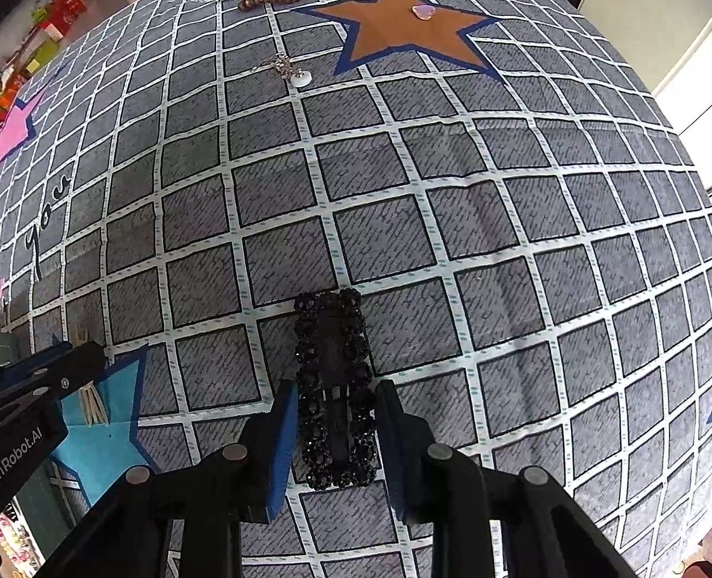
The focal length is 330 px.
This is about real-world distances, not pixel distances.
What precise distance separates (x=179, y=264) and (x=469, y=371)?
141 millimetres

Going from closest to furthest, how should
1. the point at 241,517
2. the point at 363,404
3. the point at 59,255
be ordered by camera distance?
1. the point at 241,517
2. the point at 363,404
3. the point at 59,255

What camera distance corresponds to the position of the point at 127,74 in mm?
180

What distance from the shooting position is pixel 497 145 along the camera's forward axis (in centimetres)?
14.8

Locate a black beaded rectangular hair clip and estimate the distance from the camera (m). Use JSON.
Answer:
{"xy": [336, 386], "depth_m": 0.116}

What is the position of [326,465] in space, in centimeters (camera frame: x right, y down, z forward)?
(-1.0, 6.6, 10.9)

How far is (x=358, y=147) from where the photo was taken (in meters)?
0.15

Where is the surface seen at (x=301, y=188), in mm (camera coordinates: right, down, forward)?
(-25, -47, 145)

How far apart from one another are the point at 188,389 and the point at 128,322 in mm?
50

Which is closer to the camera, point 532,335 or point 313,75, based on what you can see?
point 532,335

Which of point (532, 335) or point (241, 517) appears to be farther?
point (532, 335)

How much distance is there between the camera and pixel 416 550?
110 millimetres

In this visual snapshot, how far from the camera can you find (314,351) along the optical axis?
4.78 inches

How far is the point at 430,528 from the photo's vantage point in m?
0.11

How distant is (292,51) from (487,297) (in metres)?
0.19

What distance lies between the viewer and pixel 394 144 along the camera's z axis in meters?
0.15

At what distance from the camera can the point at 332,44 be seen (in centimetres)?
16.9

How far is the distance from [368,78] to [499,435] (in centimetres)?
19.5
